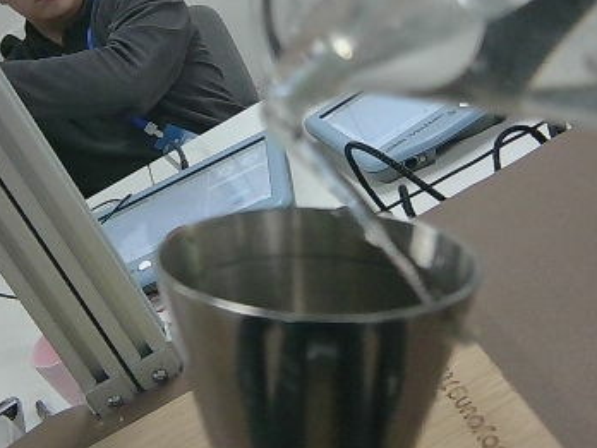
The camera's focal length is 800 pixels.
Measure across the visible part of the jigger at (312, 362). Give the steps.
Physical size ≈ 4.9 cm
Endpoints: (186, 362), (445, 362)
Apparent size = 445 − 186 = 259 px
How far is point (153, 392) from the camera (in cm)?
51.3
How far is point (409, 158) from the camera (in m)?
0.815
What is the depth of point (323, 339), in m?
0.137
